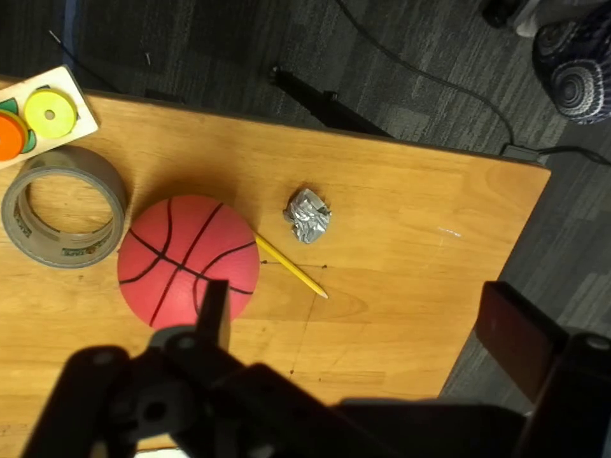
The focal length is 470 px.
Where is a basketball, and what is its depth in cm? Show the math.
Location: (186, 254)
Edge pixels: (117, 269), (258, 252)
Apparent span = √((258 - 117)² + (269 - 252)²) = 142 px
Real span ≈ 11.5 cm
Distance = focal length × real span / apparent span = 470 × 11.5 / 142 = 38.1 cm
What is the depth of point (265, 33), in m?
1.240
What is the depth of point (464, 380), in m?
2.030
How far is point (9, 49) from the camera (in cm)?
114.2
